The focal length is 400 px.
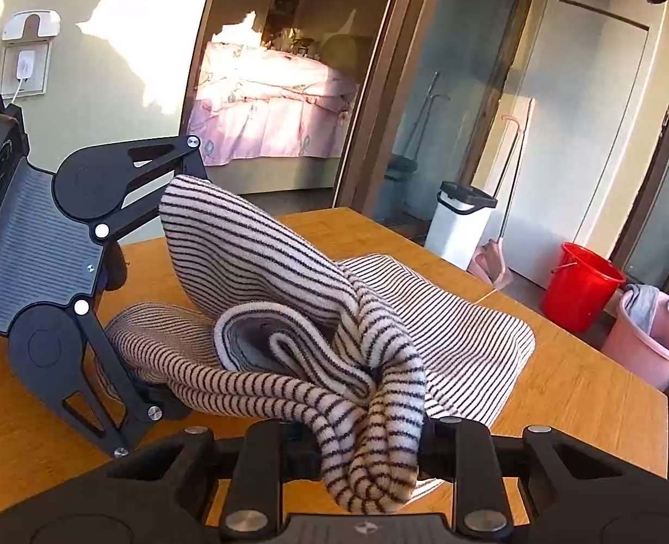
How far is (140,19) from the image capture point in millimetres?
574

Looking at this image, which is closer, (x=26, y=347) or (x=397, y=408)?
(x=397, y=408)

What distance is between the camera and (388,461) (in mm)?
86

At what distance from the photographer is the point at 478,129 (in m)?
1.865

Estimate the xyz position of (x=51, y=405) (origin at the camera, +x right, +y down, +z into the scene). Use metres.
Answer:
(-0.132, 0.057, 0.147)

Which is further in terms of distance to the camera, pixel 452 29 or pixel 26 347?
pixel 452 29

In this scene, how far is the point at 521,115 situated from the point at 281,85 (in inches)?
41.80

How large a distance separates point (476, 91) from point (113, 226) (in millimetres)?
2044

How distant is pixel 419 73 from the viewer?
1892mm

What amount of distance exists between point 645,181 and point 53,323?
6.755ft

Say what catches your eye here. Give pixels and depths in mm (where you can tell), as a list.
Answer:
- red bucket (582,285): 1433 mm
- garment (306,318)
- table (578,416): 291 mm
- pink basin (649,340): 1032 mm
- white bin (462,223): 1565 mm

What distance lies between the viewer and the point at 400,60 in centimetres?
124.6

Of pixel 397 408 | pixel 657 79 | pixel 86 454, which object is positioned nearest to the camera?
pixel 397 408

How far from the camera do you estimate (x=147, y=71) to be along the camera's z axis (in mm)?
648

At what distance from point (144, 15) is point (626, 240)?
2.002 m

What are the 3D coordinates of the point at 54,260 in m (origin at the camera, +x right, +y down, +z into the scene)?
(-0.131, -0.008, 0.157)

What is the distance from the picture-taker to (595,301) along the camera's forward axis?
4.687 feet

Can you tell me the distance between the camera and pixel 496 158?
1.820 m
